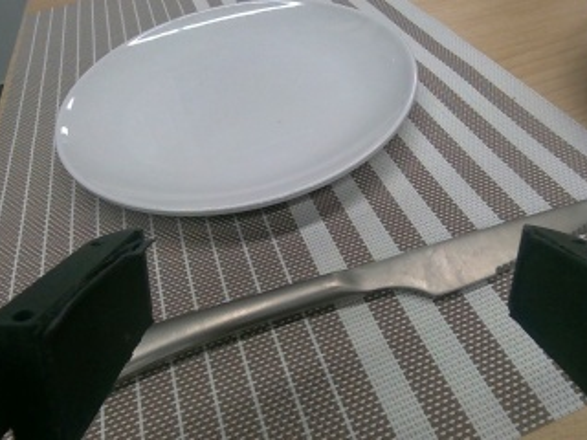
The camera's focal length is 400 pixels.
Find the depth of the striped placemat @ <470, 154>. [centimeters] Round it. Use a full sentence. The z-distance from the camera to the striped placemat @ <470, 154> is 19 cm.
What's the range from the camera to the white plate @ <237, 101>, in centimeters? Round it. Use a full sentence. From the lens, the white plate @ <237, 101> is about 23 cm away.
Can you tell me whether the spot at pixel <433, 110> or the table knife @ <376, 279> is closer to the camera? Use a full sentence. From the camera's viewpoint, the closer of the spot at pixel <433, 110> and the table knife @ <376, 279> is the table knife @ <376, 279>.
